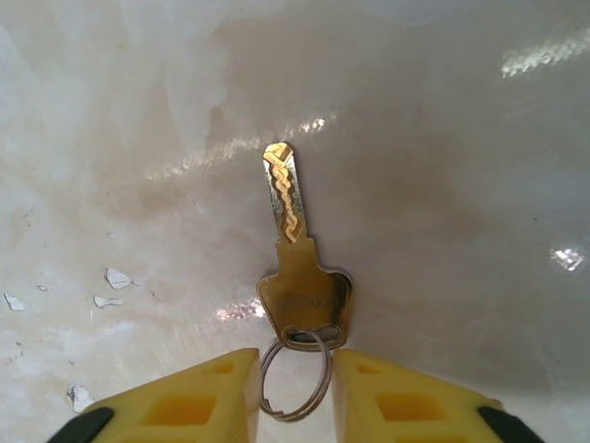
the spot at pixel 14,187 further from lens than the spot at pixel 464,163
Yes
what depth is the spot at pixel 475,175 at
Approximately 78 mm
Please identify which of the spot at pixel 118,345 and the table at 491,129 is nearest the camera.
The table at 491,129
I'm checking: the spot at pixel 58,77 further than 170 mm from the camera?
No
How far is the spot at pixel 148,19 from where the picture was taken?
Approximately 87 mm
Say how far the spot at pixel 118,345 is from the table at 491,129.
Approximately 120 mm
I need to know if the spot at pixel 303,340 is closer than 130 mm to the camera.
Yes
